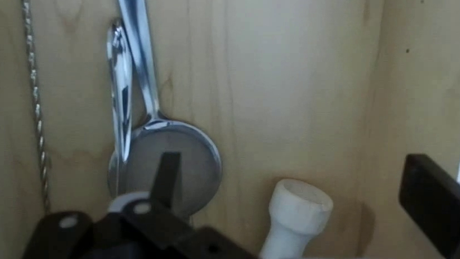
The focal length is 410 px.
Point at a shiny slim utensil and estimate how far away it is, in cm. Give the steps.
Location: (118, 48)
Opposite edges: (119, 19), (121, 193)
Size in pixels = sqrt((121 - 119)**2 + (193 - 19)**2) = 174 px
True size ~ 11.1 cm
Depth = focal length * true size / size in pixels = 410 * 11.1 / 174 = 26.2 cm
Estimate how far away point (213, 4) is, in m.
0.250
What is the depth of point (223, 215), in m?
0.296
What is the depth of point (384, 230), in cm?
29.3
